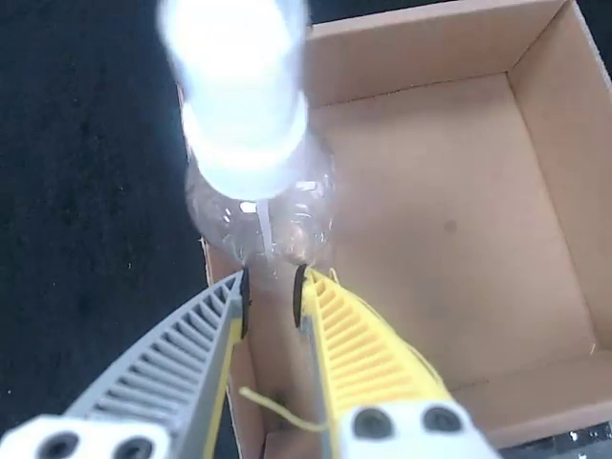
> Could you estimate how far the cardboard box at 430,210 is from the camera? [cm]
Around 20.5 centimeters.
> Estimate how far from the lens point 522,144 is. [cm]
Depth: 21.1 centimeters.
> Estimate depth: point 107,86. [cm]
Somewhere near 22.4 centimeters.
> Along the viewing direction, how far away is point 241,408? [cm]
Close to 15.7 centimeters.
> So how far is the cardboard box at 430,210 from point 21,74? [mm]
Close to 219 millimeters.
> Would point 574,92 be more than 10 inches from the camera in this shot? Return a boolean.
False
